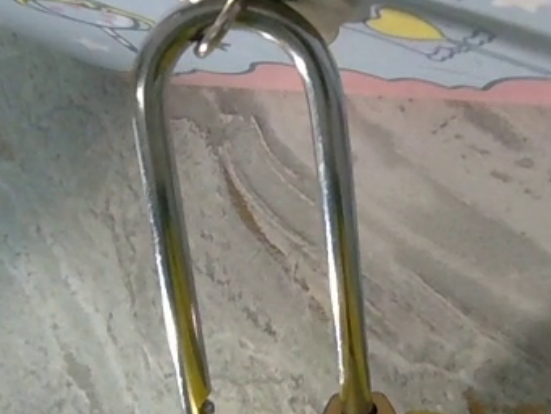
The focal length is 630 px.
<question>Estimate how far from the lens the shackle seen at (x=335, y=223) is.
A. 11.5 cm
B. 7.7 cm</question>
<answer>B.</answer>
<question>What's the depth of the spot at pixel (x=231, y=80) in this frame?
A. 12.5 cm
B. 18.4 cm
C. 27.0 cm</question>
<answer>A.</answer>
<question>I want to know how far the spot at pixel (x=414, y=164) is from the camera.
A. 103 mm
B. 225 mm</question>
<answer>A.</answer>
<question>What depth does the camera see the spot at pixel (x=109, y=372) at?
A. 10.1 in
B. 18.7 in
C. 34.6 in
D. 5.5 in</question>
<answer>D.</answer>
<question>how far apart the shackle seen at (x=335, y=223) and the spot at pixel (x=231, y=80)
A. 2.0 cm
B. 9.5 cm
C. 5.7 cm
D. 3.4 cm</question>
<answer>C.</answer>
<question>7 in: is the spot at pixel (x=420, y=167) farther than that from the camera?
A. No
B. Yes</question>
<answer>A.</answer>
